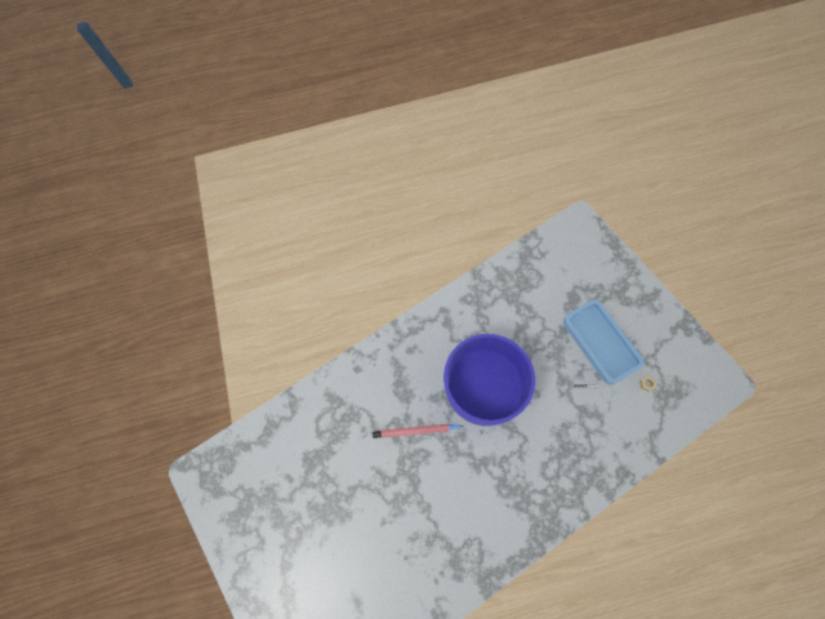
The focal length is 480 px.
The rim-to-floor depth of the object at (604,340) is 8 millimeters.
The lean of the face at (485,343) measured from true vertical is 4°.
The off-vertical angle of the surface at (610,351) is 90°.
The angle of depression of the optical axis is 71°.
